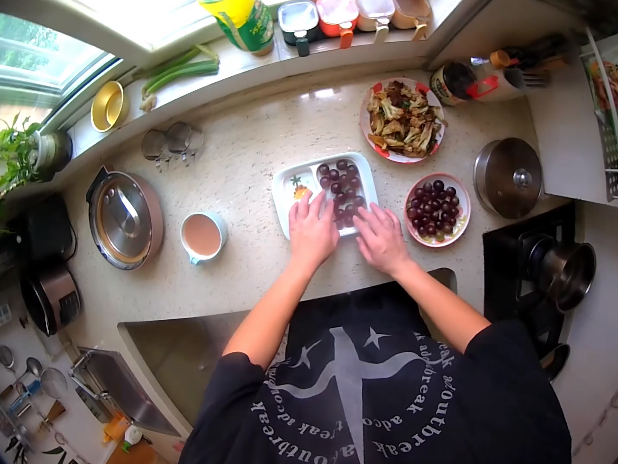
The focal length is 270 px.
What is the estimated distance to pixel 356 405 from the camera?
0.828ft

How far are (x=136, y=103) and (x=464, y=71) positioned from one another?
711 mm

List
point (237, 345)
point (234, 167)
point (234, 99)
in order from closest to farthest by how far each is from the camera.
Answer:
point (237, 345), point (234, 99), point (234, 167)

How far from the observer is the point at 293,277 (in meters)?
0.492

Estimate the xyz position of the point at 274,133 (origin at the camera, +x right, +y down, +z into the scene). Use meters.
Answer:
(-0.086, -0.234, 0.607)

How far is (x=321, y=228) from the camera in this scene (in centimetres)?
53.0

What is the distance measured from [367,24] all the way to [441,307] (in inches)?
21.76

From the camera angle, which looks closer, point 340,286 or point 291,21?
point 291,21

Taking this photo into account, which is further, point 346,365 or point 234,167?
point 234,167

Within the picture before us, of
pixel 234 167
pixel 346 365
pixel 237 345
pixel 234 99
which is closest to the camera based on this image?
pixel 346 365

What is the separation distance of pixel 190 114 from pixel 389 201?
1.776 feet

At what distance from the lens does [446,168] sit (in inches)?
23.60

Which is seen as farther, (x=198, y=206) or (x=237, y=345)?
(x=198, y=206)

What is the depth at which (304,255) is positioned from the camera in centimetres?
51.4

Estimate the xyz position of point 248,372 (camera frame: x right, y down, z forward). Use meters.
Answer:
(-0.093, 0.209, 0.351)

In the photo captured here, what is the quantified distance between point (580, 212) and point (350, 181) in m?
0.848

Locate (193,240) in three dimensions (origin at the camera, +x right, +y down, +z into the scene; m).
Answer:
(-0.288, 0.024, 0.622)

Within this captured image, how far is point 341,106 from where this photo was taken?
0.574 metres

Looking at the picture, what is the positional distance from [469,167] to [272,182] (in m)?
0.507

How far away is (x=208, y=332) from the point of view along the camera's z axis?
1670 millimetres

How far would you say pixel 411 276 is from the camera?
511 mm

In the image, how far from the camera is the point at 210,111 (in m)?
0.566

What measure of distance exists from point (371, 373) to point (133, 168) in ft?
2.567
